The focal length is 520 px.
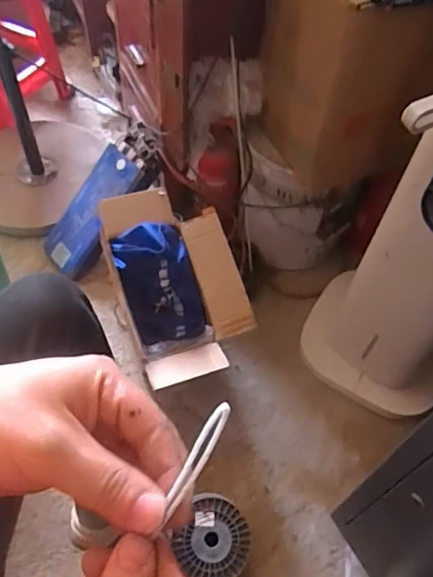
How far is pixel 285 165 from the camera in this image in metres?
1.095

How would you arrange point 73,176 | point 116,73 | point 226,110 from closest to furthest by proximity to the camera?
1. point 226,110
2. point 73,176
3. point 116,73

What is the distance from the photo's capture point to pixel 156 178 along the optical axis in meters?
1.224

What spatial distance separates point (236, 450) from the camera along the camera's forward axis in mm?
1053

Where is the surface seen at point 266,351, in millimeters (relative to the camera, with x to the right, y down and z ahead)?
(114, 144, 1189)

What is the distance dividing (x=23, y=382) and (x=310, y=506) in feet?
2.858

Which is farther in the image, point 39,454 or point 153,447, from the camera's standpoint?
point 153,447

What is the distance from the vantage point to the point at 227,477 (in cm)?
102.7

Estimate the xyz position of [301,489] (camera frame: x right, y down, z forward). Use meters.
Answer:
(0.165, 0.390, 1.014)

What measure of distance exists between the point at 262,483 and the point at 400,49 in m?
0.804

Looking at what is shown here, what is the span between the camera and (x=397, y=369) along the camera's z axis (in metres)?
1.062

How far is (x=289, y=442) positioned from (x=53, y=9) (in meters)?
1.706

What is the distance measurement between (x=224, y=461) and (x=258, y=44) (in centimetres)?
82.6

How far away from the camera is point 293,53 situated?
2.949ft

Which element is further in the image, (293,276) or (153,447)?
(293,276)

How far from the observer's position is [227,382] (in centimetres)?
110.5

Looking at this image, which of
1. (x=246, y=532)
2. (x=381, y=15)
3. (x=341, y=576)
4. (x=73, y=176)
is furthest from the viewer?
(x=73, y=176)

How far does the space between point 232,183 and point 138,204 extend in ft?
0.824

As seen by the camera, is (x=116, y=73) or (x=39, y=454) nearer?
(x=39, y=454)

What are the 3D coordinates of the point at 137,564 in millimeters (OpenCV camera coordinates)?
(-35, 121, 230)

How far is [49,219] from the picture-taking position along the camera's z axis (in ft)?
4.382

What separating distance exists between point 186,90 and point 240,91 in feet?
0.362

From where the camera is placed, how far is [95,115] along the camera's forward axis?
164.2 centimetres
